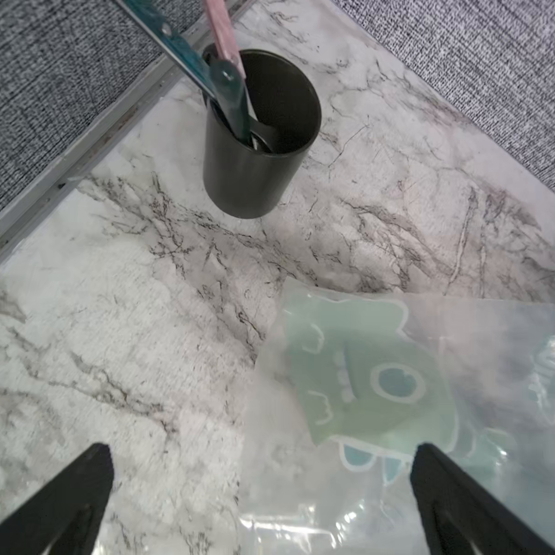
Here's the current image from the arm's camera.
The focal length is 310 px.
Input: Would the gripper have to move left or right to meet the zip-top bag seen at [475, 385]?
Output: right
Input: Given the gripper's current pointing direction, how far ahead of the fingertips is the pink stick seen at [224, 28]? Report lengths in centimeters.
Output: 18.3 centimeters
Input: Is the black cup seen at [249, 177] less than 10 centimeters away from the gripper tips or not?
Output: nope
Input: How much farther forward along the gripper's axis is the zip-top bag seen at [475, 385] than the fingertips? Report lengths in centimeters.
Output: 17.7 centimeters
Input: The pink stick seen at [224, 28], relative to the gripper: left side or right side?
Output: left
